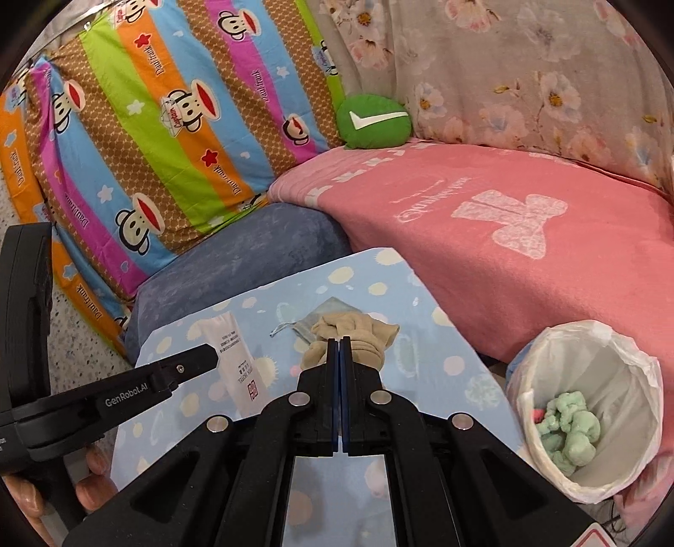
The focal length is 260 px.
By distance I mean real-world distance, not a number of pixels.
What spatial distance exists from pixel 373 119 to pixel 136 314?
1331 mm

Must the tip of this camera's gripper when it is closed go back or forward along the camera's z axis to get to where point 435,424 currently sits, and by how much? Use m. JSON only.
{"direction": "back", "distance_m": 0.056}

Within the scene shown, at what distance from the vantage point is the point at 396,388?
0.307m

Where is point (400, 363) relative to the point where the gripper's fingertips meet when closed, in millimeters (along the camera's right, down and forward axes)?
(83, 73, 206)

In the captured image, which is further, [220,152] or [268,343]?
[220,152]

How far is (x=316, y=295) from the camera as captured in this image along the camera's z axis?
49.3 cm

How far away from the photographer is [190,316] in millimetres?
572

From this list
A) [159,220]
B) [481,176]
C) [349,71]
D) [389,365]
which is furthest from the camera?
[349,71]

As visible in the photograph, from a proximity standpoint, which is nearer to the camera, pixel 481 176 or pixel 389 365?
pixel 389 365

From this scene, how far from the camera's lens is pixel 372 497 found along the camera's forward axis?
0.208m

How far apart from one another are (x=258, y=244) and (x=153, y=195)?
0.464m

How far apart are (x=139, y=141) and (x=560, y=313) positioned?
1.190 m

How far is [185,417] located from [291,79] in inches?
48.08

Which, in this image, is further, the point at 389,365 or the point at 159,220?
the point at 159,220

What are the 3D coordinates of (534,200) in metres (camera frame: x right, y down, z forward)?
(0.459, -0.194, 0.463)

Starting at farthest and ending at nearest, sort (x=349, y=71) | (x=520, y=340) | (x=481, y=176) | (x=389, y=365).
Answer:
(x=349, y=71), (x=481, y=176), (x=520, y=340), (x=389, y=365)

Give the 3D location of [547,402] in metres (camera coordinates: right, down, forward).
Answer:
(0.354, 0.203, 0.301)

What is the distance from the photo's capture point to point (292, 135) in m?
0.982

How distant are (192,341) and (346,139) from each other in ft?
3.657

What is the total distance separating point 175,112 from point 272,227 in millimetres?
584

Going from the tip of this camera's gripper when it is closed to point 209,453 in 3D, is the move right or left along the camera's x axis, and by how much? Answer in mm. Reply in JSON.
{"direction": "left", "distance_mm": 37}

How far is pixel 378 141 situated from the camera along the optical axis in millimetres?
1081

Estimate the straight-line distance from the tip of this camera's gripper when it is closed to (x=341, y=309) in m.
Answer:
0.303

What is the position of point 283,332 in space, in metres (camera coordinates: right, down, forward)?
(-0.095, 0.085, 0.439)

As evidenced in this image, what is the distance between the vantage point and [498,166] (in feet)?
2.116

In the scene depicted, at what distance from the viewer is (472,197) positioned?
537 millimetres

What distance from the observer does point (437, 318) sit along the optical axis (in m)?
0.375
